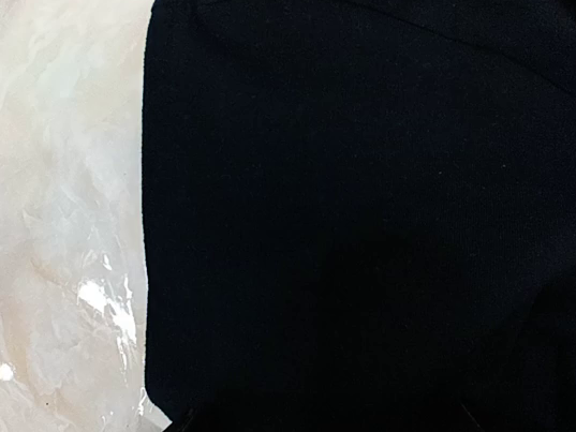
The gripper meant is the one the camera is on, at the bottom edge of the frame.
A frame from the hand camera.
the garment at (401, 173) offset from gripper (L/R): 0.021 m right
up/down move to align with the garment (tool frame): 0.061 m up
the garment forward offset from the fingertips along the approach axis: 0.033 m
